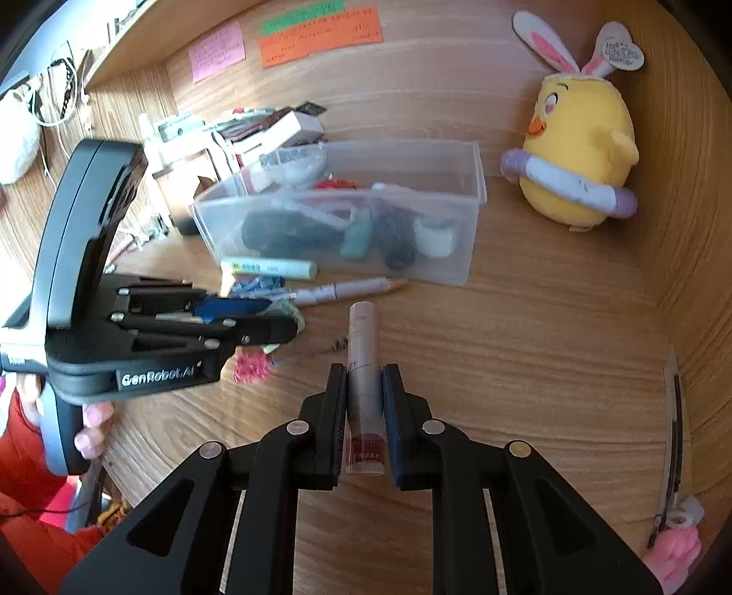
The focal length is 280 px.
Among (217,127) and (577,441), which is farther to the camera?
(217,127)

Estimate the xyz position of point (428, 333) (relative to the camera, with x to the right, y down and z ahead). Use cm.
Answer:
(4.4, 1.9, 17.9)

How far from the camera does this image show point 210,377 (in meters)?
0.105

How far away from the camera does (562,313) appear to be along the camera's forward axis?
16.9 cm

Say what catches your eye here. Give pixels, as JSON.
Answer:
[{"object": "translucent plastic bin", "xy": [476, 183]}]

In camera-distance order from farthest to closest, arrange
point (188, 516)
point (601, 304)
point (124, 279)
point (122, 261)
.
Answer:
point (122, 261) → point (601, 304) → point (124, 279) → point (188, 516)

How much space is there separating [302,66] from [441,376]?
0.462m

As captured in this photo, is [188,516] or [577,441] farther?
[577,441]

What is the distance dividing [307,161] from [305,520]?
36.4 cm

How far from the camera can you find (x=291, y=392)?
162mm

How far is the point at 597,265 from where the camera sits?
0.644 feet

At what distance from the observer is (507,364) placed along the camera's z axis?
5.99 inches

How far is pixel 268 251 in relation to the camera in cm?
24.6

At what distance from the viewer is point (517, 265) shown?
0.698 ft

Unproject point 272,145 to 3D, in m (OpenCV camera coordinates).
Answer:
(-0.130, -0.234, 0.356)

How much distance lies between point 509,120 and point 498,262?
0.237m

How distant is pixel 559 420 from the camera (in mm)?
118

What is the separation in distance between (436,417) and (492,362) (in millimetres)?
49
